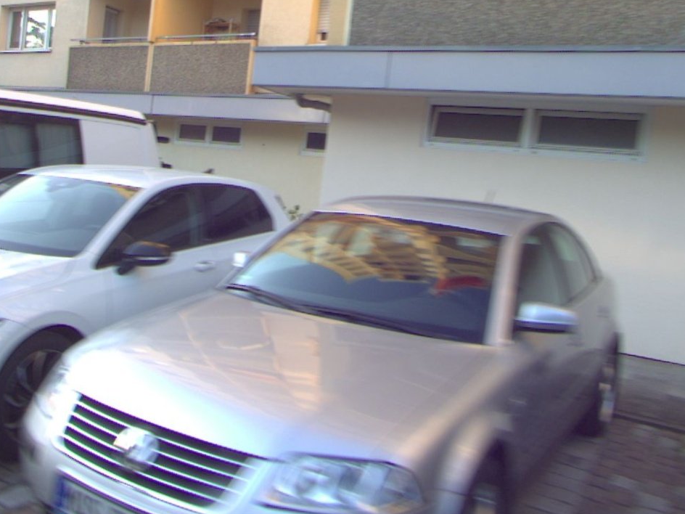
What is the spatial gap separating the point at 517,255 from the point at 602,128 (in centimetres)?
511

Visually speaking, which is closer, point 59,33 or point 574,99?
point 574,99

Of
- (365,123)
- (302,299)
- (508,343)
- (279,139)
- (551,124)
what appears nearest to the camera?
(508,343)

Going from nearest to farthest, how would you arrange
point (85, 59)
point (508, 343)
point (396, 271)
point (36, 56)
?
point (508, 343)
point (396, 271)
point (85, 59)
point (36, 56)

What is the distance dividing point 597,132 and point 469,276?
12.0ft

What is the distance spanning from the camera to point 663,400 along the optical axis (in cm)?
611

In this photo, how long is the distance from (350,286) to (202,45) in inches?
455

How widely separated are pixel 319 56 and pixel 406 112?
126 centimetres

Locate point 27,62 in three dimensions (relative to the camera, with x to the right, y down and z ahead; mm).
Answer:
(-8470, -5014, 18352)

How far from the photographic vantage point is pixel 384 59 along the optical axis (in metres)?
8.07

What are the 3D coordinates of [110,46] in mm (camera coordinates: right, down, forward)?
(-5452, -4742, 16223)

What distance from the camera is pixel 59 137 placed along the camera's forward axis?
6.43 m

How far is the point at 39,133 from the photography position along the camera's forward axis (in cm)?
626

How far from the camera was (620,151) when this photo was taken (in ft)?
25.6

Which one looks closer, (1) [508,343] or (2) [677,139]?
(1) [508,343]

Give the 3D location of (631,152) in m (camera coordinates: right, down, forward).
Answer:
(3.02, -1.07, 7.75)

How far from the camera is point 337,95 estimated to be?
9.16 m

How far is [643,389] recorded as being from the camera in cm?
647

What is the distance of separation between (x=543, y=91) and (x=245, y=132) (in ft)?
28.1

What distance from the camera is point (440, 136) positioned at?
8721 millimetres

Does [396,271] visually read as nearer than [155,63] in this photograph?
Yes

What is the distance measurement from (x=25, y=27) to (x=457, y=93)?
1561cm

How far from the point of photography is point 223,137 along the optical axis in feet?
55.9
